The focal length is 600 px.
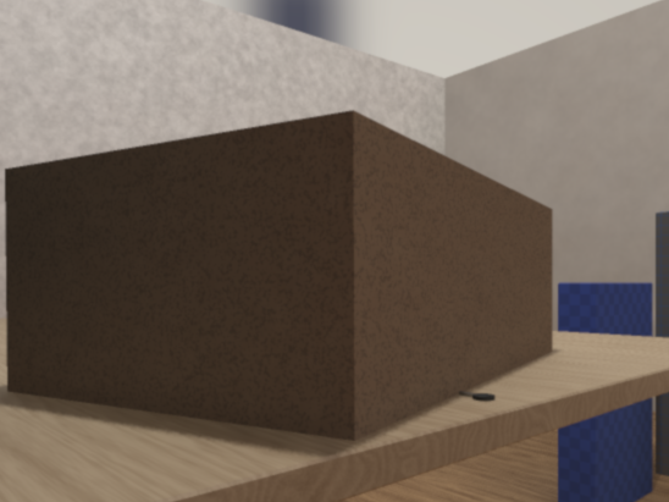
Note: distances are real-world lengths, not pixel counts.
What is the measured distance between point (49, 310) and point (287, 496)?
0.348m

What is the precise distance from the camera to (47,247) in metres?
0.578

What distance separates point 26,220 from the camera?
59.7 centimetres

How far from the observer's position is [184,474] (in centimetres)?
32.8

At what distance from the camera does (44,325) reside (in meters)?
0.577

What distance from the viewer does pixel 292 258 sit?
0.425m

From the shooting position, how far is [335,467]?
14.07 inches

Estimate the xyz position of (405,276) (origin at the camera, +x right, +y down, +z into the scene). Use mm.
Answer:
(56, 20, 464)

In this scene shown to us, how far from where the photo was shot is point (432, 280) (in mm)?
508

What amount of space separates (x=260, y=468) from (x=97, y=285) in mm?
278

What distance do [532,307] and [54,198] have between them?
587 mm

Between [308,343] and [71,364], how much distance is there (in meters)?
0.263

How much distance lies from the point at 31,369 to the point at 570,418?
1.697 feet

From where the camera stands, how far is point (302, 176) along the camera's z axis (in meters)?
0.423

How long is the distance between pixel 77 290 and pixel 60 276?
0.090ft

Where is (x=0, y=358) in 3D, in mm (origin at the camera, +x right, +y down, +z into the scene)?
(-481, 157, 889)

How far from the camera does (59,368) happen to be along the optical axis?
563 millimetres

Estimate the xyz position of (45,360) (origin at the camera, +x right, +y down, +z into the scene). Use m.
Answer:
(-0.270, 0.104, 0.574)
